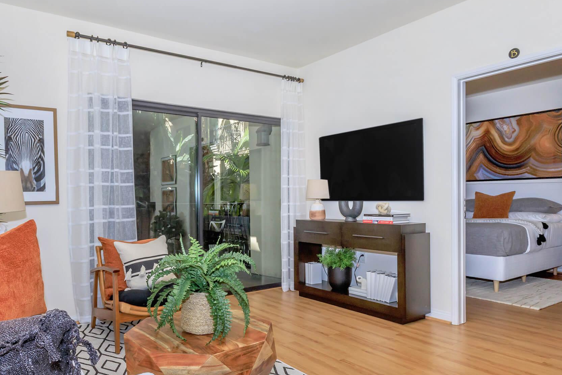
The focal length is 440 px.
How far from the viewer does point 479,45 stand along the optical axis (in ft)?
12.0

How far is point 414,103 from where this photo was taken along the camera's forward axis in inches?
164

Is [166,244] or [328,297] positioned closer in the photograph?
[166,244]

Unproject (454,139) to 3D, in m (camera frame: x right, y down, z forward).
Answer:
(1.48, -0.40, 3.82)

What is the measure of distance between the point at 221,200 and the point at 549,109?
4659 mm

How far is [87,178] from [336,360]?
8.62ft

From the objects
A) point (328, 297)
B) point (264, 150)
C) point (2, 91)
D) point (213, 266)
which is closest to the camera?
point (213, 266)

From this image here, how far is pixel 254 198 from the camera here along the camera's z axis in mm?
5195

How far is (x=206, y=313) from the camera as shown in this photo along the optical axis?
2160 millimetres

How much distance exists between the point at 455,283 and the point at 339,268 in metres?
1.11

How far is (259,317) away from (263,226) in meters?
1.47

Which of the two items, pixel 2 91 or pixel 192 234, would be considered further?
pixel 192 234

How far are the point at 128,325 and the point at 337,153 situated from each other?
2767 mm

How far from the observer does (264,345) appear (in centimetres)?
211

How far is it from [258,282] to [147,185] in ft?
5.75

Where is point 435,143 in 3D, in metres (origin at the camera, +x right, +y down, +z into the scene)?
(1.37, -0.38, 3.97)

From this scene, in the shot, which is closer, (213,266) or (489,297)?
(213,266)

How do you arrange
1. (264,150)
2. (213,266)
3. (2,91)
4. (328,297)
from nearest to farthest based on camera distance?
(213,266) → (2,91) → (328,297) → (264,150)

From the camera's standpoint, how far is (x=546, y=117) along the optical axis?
20.2ft

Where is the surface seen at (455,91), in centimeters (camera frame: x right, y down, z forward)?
(148, -81, 382)

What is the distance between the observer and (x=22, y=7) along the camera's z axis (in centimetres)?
378

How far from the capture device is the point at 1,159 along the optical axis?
3.61 meters

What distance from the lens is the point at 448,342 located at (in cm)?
323
